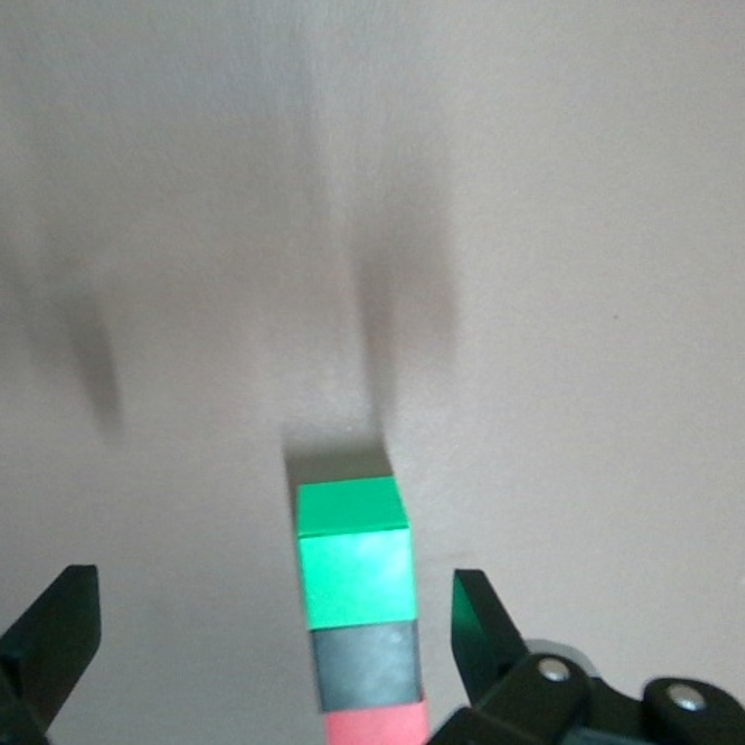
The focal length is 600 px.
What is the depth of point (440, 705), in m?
0.232
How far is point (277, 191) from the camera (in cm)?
18.4
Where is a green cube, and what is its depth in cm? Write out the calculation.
Location: (353, 528)
Endpoints: (348, 482), (362, 624)
Size in pixels = √((362 − 348)² + (624 − 482)²) = 143 px
True size ≈ 4.5 cm
Distance from the camera = focal length × true size ÷ size in pixels = 600 × 4.5 ÷ 143 = 18.9 cm
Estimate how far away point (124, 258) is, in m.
0.187
